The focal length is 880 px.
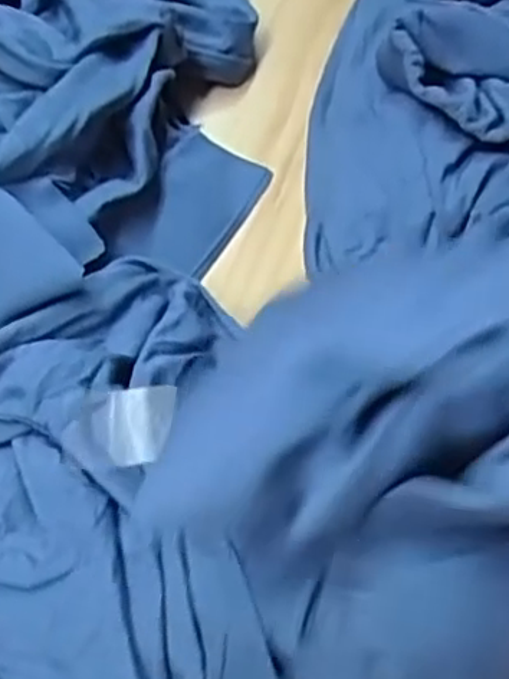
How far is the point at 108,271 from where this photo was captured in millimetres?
591

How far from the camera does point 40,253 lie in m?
0.566

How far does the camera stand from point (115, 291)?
22.64 inches

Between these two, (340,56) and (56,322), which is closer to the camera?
(56,322)

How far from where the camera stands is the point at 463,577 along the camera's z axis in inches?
10.59

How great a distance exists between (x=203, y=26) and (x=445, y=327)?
527 mm

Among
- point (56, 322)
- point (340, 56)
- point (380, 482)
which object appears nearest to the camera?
point (380, 482)

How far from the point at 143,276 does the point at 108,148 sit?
124 millimetres

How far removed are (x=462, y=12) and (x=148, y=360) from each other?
35.1 centimetres

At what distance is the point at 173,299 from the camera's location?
22.98 inches

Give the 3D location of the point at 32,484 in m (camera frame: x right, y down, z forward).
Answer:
(-0.129, 0.084, 0.501)

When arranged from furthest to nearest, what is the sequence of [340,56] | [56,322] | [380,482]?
1. [340,56]
2. [56,322]
3. [380,482]

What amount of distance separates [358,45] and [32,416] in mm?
413

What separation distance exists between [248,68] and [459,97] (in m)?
0.185

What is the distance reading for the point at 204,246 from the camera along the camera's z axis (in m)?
0.655

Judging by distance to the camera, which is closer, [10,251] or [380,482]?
[380,482]

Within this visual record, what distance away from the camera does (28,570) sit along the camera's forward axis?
1.547 ft

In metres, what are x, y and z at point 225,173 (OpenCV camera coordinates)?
(-0.024, -0.126, 0.695)

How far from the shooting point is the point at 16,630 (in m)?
0.470

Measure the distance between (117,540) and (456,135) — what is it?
36.5cm

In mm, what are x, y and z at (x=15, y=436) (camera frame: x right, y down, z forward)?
(-145, 59, 523)

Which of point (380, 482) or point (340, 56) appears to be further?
point (340, 56)

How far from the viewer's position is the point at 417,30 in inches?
26.14
